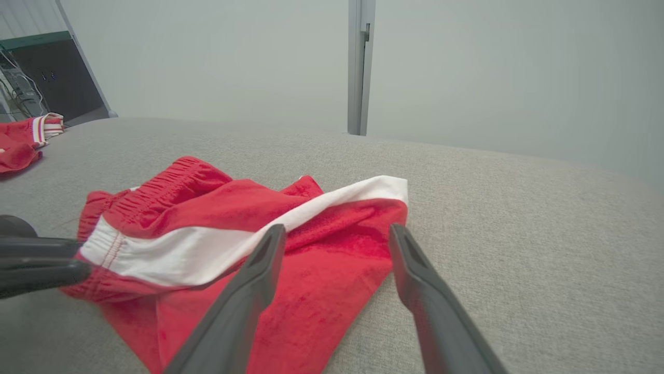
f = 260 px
Operator: i need the depth for point <364, 301>
1: 169 millimetres
2: 106 millimetres
Robot: 1: 169 millimetres
Operator: camera to point <184, 101> distance pls
1: 536 millimetres
2: 843 millimetres
Robot: 2: 843 millimetres
Operator: From where this photo was taken, how far away is point <69, 144>?
1: 405 millimetres
2: 738 millimetres
3: 2447 millimetres
4: 1343 millimetres
Robot: 1: 405 millimetres
Operator: Is the camera closer to point <448, 40> than to point <449, 269>?
1: No
2: Yes
Robot: 1: No
Operator: depth check: point <286, 309> beyond point <98, 61>?
1: No
2: Yes
Robot: 1: No
